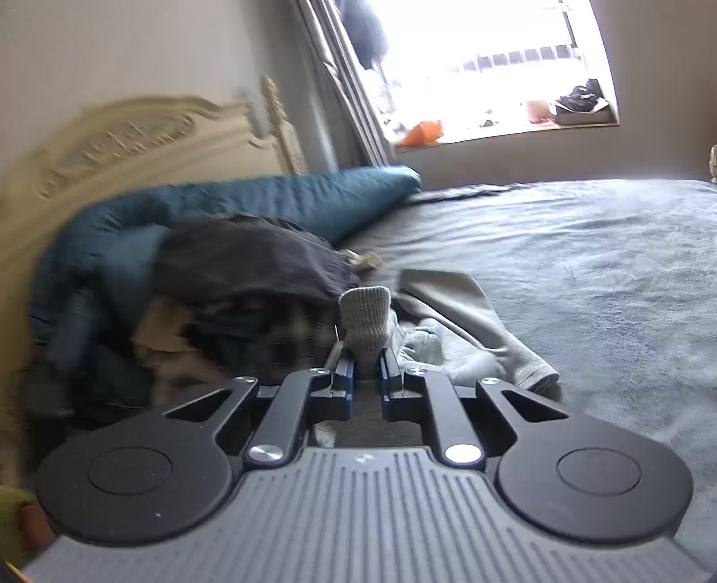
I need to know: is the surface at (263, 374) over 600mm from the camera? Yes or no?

No

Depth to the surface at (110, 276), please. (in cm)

Maybe 61.8cm.

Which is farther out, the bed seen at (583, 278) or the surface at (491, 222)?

The surface at (491, 222), by depth.

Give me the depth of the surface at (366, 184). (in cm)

Looks like 121.2cm.

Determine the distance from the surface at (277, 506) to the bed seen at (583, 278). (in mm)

I'd say 607mm.

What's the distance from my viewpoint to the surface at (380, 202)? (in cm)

It's 122.9cm away.

